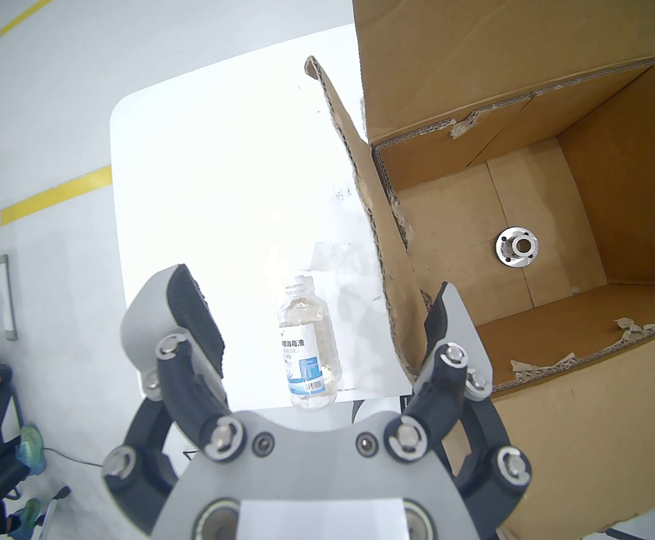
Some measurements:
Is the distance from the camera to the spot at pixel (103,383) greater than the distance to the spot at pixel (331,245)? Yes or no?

Yes.

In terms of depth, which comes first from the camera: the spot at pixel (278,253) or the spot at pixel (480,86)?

When the spot at pixel (278,253) and the spot at pixel (480,86) are compared by distance to the camera, the closer is the spot at pixel (480,86).

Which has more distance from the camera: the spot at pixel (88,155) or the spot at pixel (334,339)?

Comparing the spot at pixel (334,339) with the spot at pixel (88,155), the object at greater depth is the spot at pixel (88,155).

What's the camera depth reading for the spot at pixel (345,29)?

The range from the camera to the spot at pixel (345,29) is 37.1cm.

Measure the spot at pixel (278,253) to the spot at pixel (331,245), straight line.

The direct distance between the spot at pixel (278,253) and the spot at pixel (331,245) works out to 8.5cm.

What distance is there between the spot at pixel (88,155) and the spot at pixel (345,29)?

The distance of the spot at pixel (88,155) from the spot at pixel (345,29) is about 145.0cm.

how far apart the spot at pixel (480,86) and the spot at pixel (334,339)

Going straight from the spot at pixel (480,86) to the spot at pixel (334,339) covers 33.1cm.

